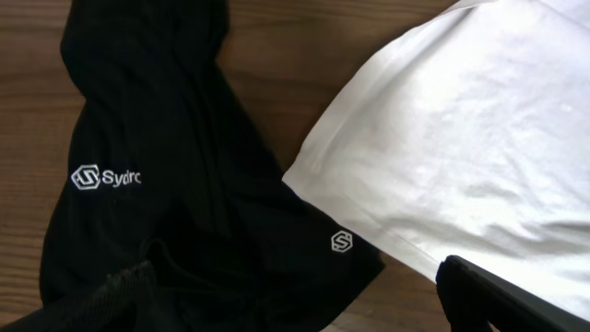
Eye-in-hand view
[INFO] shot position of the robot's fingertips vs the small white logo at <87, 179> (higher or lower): Lower
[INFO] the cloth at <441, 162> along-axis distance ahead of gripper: 17.0 cm
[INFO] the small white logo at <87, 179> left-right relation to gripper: Left
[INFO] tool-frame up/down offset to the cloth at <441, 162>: Down 4.2 cm
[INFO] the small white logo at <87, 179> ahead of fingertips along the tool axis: 15.1 cm
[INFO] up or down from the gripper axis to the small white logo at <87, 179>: Down
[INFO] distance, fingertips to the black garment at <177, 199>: 17.8 cm
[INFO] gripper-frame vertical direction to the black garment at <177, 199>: Down
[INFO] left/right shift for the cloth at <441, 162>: Right 12.9 cm
